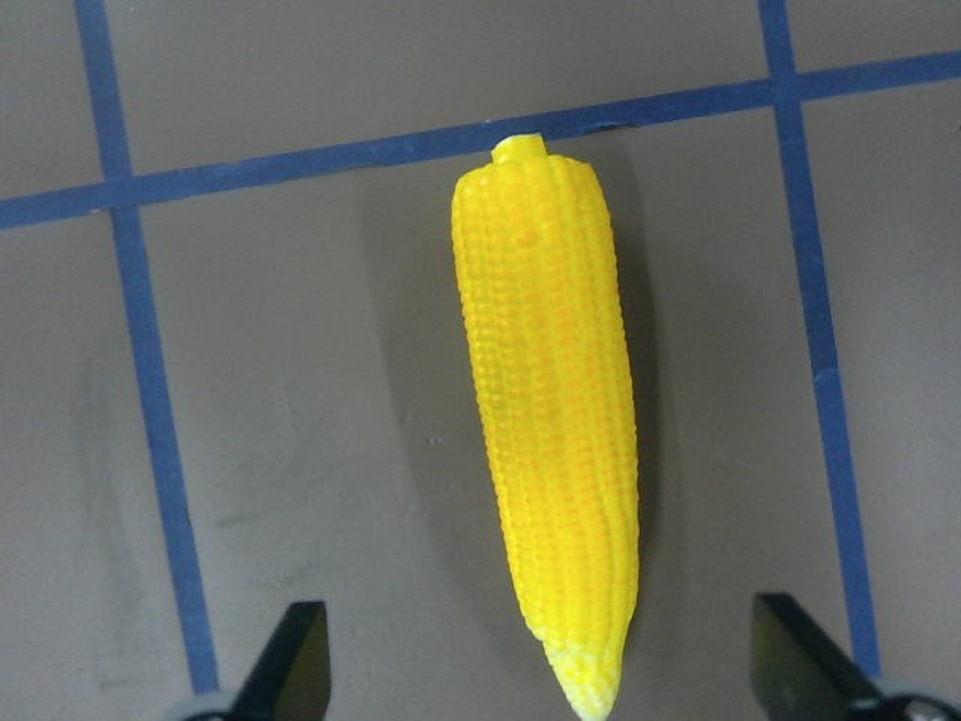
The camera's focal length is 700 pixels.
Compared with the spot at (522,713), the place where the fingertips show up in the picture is higher.
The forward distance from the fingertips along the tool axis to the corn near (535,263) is 4.6 centimeters.
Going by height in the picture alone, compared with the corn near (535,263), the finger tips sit lower.
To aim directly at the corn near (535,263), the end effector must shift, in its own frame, up.
